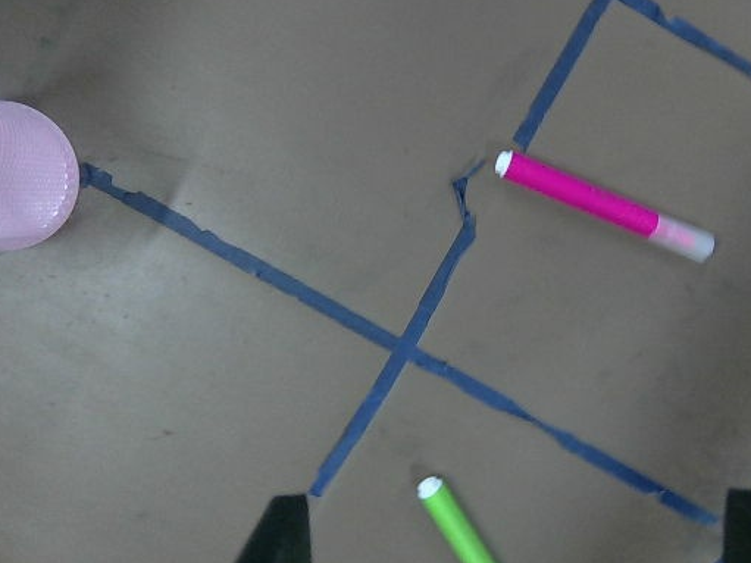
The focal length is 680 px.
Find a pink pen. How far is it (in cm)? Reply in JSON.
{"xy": [603, 206], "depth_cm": 37.7}
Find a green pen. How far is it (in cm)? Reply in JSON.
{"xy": [468, 549], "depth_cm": 38.8}
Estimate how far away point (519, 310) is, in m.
0.386
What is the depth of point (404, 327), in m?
0.382
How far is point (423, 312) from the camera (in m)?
0.382
